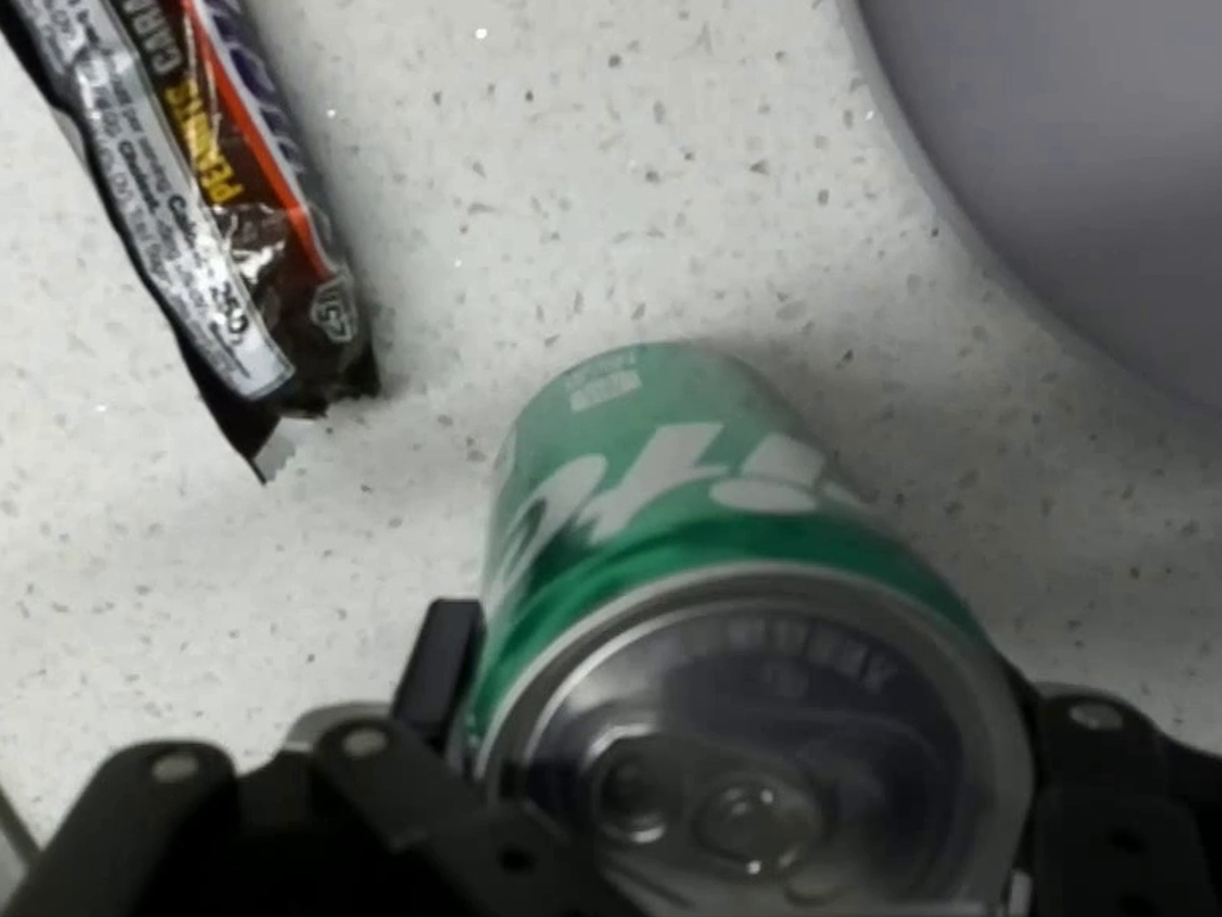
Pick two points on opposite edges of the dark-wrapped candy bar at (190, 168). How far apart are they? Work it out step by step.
Actual span ≈ 3.2 cm
Edges: (112, 213), (290, 112)
Span in pixels = √((290 − 112)² + (213 − 112)²) = 205 px
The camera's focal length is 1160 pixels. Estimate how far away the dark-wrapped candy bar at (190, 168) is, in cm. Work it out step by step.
Distance from the camera = focal length × actual span ÷ span in pixels = 1160 × 3.2 ÷ 205 = 18.1 cm
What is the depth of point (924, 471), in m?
0.21
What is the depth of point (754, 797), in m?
0.13
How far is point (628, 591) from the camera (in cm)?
12.1
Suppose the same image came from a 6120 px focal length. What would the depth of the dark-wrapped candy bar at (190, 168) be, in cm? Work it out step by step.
Distance from the camera = focal length × actual span ÷ span in pixels = 6120 × 3.2 ÷ 205 = 95.5 cm
